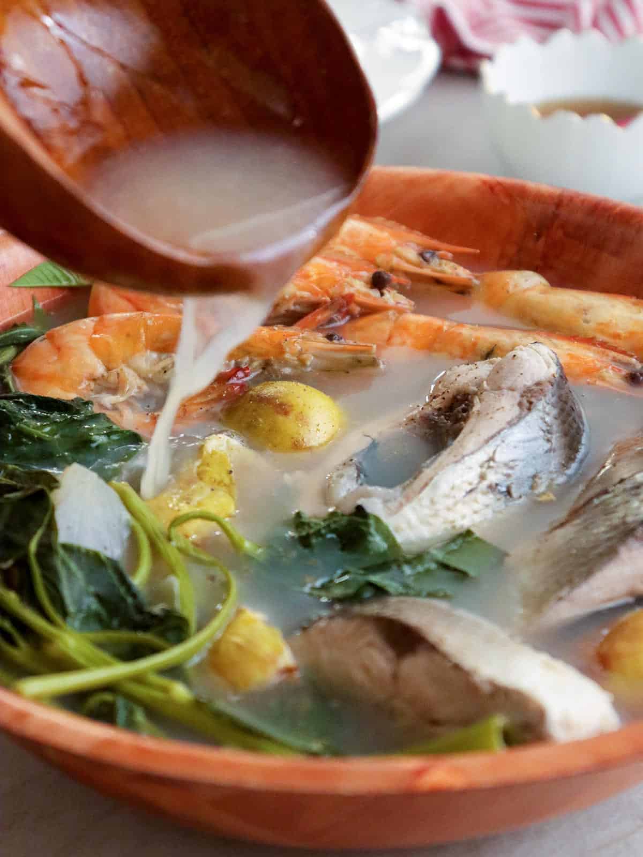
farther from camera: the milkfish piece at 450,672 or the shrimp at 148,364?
The shrimp
